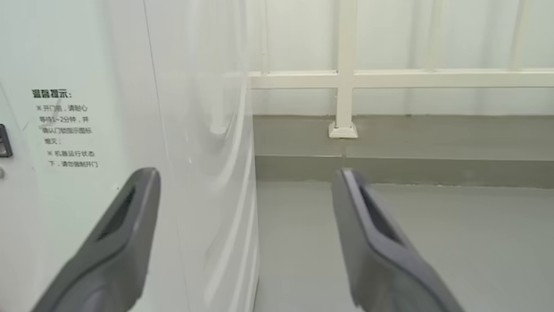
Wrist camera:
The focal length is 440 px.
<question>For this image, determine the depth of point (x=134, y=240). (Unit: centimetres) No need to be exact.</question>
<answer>Roughly 8 cm.</answer>
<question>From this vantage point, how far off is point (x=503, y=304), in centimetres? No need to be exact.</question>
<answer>76 cm or so.</answer>
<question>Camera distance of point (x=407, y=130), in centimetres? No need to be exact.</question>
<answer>118 cm.</answer>
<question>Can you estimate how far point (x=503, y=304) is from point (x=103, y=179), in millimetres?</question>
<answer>About 728 mm apart.</answer>
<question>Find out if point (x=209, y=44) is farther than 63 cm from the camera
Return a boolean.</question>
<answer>False</answer>
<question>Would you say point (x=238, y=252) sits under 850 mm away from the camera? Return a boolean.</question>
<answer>True</answer>
